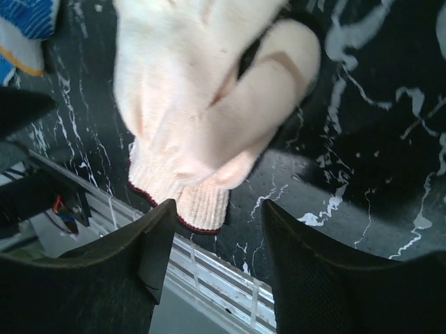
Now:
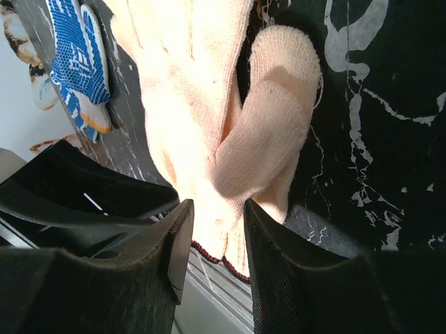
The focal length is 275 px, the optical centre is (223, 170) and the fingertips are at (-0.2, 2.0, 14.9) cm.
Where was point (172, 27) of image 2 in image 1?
out of view
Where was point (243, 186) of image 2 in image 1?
[223, 151]
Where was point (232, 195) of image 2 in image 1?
[209, 157]
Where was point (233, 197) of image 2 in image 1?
[209, 159]
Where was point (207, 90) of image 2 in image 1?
[211, 56]
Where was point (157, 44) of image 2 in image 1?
out of view
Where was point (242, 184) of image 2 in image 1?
[222, 149]
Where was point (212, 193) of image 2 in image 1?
[186, 151]
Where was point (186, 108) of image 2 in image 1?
[184, 67]
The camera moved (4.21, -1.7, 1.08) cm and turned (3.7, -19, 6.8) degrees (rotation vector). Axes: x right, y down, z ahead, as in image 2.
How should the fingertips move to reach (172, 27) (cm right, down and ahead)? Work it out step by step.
In image 1: out of view, so can't triangulate
Depth by eye ≈ 13.2 cm
Right of the camera = (x - centre x) * depth / focal length = (172 - 223) * 13.2 / 275 = -2.4 cm
Down from the camera = (y - centre y) * depth / focal length = (27 - 170) * 13.2 / 275 = -6.9 cm
From the fingertips = (right, down, depth) - fingertips = (-2.4, -6.9, 13.2) - (-0.2, 2.0, 14.9) = (-2.2, -8.9, -1.7) cm
Between the fingers? no
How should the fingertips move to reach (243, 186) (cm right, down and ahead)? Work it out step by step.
In image 1: (223, 151)
Lens distortion: small
With the camera's turn undone = (223, 151) rotated by (-3.7, 19, -6.8) degrees = (316, 163)
Parallax in x = 316 - 243 = 73 px
Pixels from centre = 316 - 223 = 93 px
Depth = (focal length * move right - pixels from centre * move ahead) / parallax = (275 * 4.21 - 93 * 1.08) / 73 = (1157.75 - 100.44) / 73 = 1057.31 / 73 = 14.5 cm
Right of the camera = (x - centre x) * depth / focal length = (243 - 223) * 14.5 / 275 = 1.1 cm
Down from the camera = (y - centre y) * depth / focal length = (186 - 170) * 14.5 / 275 = 0.8 cm
From the fingertips = (right, down, depth) - fingertips = (1.1, 0.8, 14.5) - (-0.2, 2.0, 14.9) = (1.3, -1.2, -0.4) cm
Between the fingers? maybe
